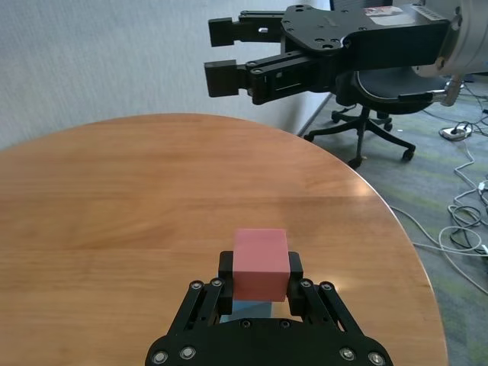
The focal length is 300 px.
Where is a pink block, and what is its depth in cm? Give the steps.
Position in the image: (261, 262)
Edge pixels: (261, 229), (261, 300)
Size in the image = 300 - 229 = 71 px
Real size: about 3.9 cm
Distance = focal length * real size / size in the image = 300 * 3.9 / 71 = 16.5 cm
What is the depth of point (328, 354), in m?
0.097
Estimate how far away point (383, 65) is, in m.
0.188
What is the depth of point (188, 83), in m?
0.807
